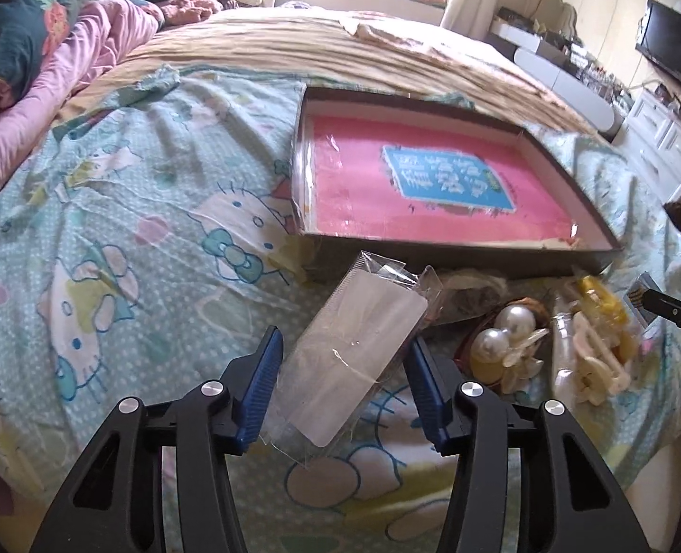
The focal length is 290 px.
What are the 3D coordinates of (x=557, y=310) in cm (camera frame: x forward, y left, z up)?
(14.8, -13.8, -2.4)

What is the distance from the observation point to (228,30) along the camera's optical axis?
638 mm

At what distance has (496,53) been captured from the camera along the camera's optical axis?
1005mm

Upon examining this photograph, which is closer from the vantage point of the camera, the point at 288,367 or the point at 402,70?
the point at 288,367

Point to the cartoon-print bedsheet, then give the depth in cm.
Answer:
[151, 245], 16.5 cm

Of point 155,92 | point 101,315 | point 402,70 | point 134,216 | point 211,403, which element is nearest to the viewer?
point 211,403

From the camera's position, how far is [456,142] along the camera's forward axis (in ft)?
0.985

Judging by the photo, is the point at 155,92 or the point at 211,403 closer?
the point at 211,403

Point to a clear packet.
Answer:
(365, 312)

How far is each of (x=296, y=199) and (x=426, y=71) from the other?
0.553 metres

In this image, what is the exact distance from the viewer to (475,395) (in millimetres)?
72

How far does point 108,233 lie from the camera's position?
16.4 centimetres

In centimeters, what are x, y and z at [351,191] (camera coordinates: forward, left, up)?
(21.8, -0.8, 6.5)

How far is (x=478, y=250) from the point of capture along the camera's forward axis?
0.502 ft

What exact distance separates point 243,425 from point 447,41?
134.1 cm

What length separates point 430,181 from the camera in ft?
0.781

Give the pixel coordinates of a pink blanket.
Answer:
(80, 56)

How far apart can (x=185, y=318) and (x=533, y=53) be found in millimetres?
2498

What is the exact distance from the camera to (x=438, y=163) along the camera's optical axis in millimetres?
258

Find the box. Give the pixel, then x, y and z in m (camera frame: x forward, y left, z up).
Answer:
(460, 260), at (0.158, -0.069, 0.009)

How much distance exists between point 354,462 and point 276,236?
141mm
